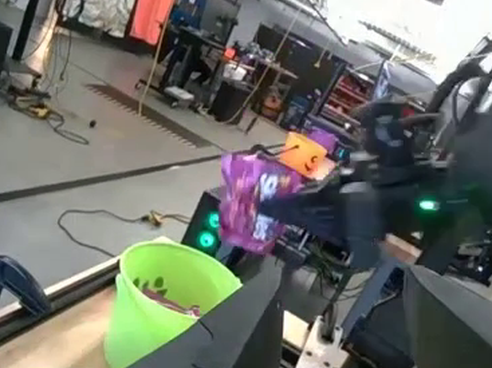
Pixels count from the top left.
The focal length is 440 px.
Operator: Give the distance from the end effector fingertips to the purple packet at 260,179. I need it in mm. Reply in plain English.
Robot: The purple packet at 260,179 is located 266 mm from the end effector's fingertips.
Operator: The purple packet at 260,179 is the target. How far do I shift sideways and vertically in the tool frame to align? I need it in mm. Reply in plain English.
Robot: The sideways and vertical offset from the gripper's axis to the purple packet at 260,179 is 52 mm left and 44 mm down.
